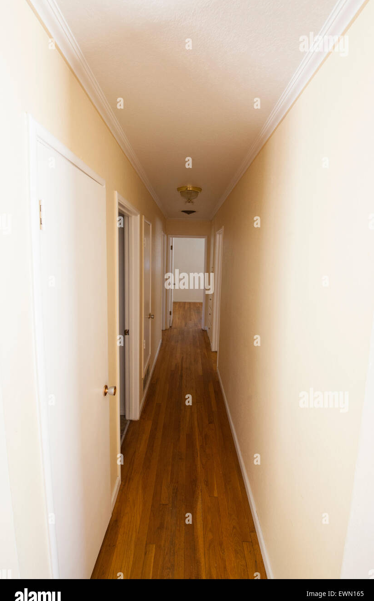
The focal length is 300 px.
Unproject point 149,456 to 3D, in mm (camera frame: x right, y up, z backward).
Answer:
(-322, -1336, -2578)

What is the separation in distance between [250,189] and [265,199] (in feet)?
1.79

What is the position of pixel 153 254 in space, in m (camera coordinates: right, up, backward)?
(-0.47, 0.66, -4.33)

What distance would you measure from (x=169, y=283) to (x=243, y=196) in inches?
165

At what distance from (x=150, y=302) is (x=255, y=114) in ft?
9.12

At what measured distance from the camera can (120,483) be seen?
2.25 m

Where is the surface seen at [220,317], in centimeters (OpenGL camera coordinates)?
(49, -25, -443)

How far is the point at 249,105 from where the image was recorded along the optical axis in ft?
5.11

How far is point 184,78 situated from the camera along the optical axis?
1.34m

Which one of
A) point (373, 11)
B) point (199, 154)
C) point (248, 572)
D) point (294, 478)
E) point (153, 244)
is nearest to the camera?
point (373, 11)

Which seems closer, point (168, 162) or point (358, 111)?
point (358, 111)

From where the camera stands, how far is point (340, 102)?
0.96 meters

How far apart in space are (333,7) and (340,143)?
1.29 ft

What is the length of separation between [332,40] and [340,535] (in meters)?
1.59

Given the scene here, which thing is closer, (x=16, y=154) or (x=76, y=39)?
(x=16, y=154)

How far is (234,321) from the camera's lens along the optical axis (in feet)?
9.94

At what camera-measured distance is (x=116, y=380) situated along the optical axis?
2138mm

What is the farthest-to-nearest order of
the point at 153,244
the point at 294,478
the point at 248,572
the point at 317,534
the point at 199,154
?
1. the point at 153,244
2. the point at 199,154
3. the point at 248,572
4. the point at 294,478
5. the point at 317,534

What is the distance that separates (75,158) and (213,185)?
2.38m

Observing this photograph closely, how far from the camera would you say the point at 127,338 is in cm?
309

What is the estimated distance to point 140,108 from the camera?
1620mm

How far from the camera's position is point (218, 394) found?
3806 millimetres
